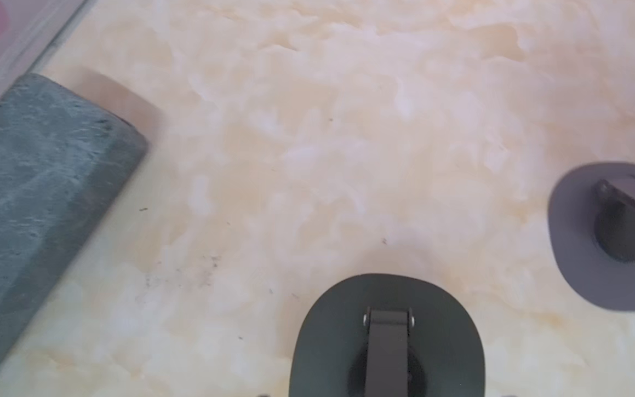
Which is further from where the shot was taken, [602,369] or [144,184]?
[144,184]

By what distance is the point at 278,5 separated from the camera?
0.269 m

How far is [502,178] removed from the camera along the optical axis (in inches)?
8.11

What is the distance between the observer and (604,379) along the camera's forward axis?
0.545 feet

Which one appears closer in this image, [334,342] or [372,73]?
[334,342]

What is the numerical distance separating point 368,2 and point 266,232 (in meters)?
0.164

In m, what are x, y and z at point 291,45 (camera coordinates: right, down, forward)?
(-0.015, -0.095, 0.257)

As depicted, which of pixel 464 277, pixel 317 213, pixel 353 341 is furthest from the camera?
pixel 317 213

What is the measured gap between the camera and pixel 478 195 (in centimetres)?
20.6

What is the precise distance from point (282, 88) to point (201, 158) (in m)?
0.065

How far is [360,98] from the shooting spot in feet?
0.779

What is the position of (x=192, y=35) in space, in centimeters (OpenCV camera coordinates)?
(-8.1, -10.3, 27.2)

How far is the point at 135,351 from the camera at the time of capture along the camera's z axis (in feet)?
0.707

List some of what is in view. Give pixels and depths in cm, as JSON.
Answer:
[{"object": "empty stand", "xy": [387, 388], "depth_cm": 12.2}]

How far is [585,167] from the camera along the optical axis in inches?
7.82

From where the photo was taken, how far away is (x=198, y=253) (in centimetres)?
22.6

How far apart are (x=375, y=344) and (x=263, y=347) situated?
0.086 m

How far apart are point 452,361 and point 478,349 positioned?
12 mm
